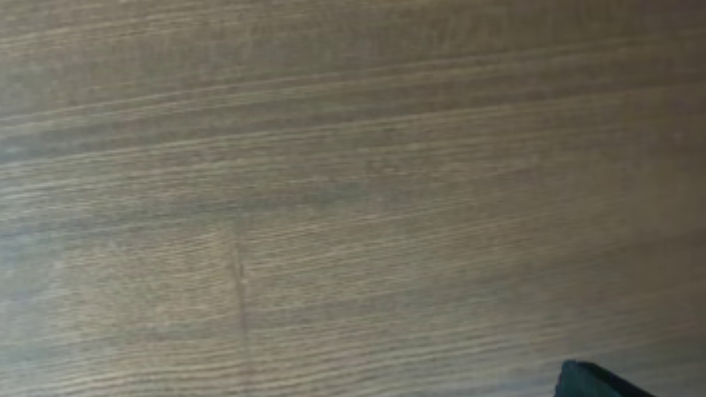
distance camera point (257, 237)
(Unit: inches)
13.1 inches
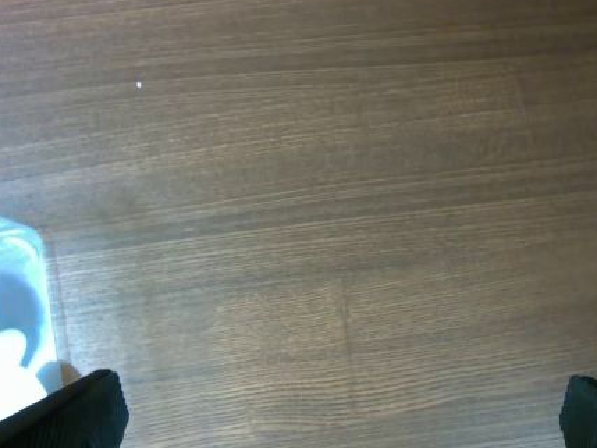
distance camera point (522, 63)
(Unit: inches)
14.1 inches
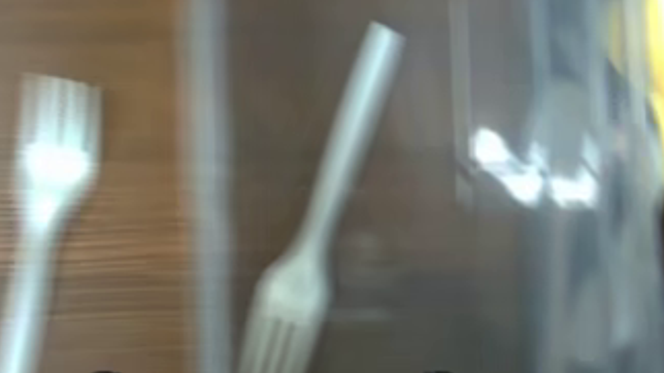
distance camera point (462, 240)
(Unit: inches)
12.6 inches
